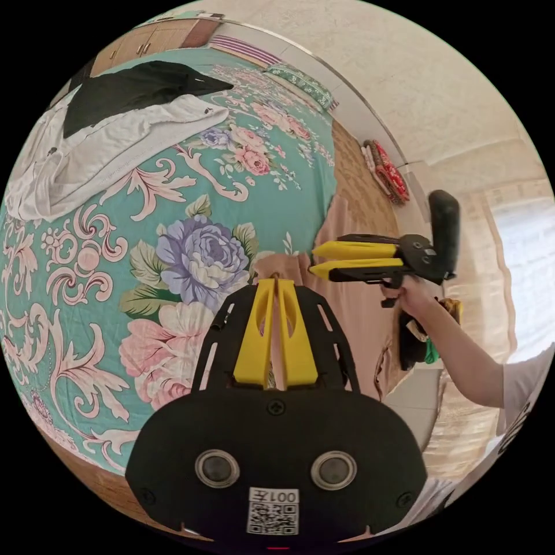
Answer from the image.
**Work out how far the spot at pixel (x=292, y=421) is from the camera's viewpoint. I need it in centimetres. No need to be exact. Number only.**
4

**Which would the camera see as farther away: the spot at pixel (x=355, y=301) or the spot at pixel (x=369, y=292)?**
spot at pixel (x=369, y=292)

**Give the depth of the spot at pixel (x=330, y=195) relative to the camera. I need it in centimetres. No need to be exact. Number only.**
57

**What's the distance from my viewpoint to the spot at pixel (x=226, y=262) in centimetres? No need to be exact. Number only.**
28

**Need the closer of the spot at pixel (x=235, y=188) and the spot at pixel (x=156, y=250) to the camera.**
spot at pixel (x=156, y=250)

**how far away is the spot at pixel (x=156, y=250) from the spot at pixel (x=292, y=421)
I need it in centimetres. No need to be exact. Number only.**
27

